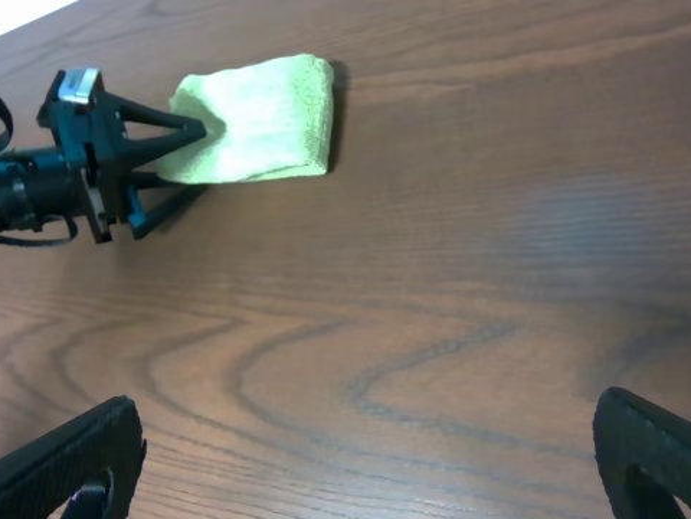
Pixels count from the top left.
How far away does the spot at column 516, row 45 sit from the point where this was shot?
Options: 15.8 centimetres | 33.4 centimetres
33.4 centimetres

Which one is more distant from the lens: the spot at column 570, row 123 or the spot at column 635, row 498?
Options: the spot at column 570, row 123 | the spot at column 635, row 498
the spot at column 570, row 123

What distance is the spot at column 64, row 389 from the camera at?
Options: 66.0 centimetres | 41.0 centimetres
41.0 centimetres

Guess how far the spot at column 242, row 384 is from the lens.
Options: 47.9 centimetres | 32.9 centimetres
32.9 centimetres

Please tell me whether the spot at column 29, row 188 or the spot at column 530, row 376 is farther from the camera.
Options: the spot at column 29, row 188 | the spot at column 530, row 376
the spot at column 29, row 188

